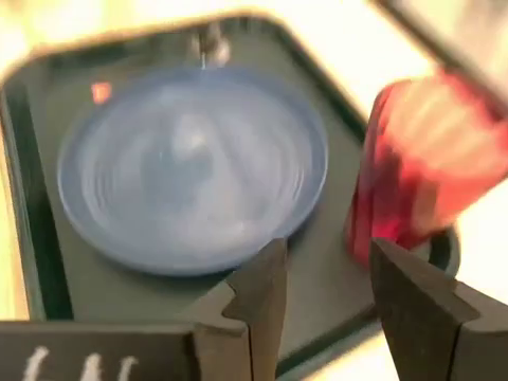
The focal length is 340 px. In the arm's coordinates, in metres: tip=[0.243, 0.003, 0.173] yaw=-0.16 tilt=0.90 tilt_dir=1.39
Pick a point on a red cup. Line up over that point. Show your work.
Red cup: at (413, 178)
Spot straight below the gripper: (301, 335)
Error right in the image ≈ 0.055 m
Error up in the image ≈ 0.062 m
Image right, in the arm's axes = (cos(yaw), sin(yaw)) = (cos(-0.16), sin(-0.16)) = (0.987, -0.159)
Image up, in the arm's axes = (-sin(yaw), cos(yaw)) = (0.159, 0.987)
Move = error right × image right + error up × image up = 0.055 × (0.987, -0.159) + 0.062 × (0.159, 0.987) = (0.064, 0.052) m
New position = tip + move = (0.243, 0.003) + (0.064, 0.052) = (0.307, 0.055) m
Length of the move = √(0.064² + 0.052²) = 0.082 m
Already lined up (within 0.02 m)? 0.082 ≥ 0.02, so no
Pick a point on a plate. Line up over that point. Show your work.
Plate: at (192, 170)
Spot straight below the gripper: (301, 335)
Error right in the image ≈ -0.104 m
Error up in the image ≈ 0.145 m
Image right, in the arm's axes = (cos(yaw), sin(yaw)) = (cos(-0.16), sin(-0.16)) = (0.987, -0.159)
Image up, in the arm's axes = (-sin(yaw), cos(yaw)) = (0.159, 0.987)
Move = error right × image right + error up × image up = -0.104 × (0.987, -0.159) + 0.145 × (0.159, 0.987) = (-0.080, 0.160) m
New position = tip + move = (0.243, 0.003) + (-0.080, 0.160) = (0.163, 0.163) m
Length of the move = √((-0.080)² + 0.160²) = 0.179 m
Already lined up (within 0.02 m)? 0.179 ≥ 0.02, so no
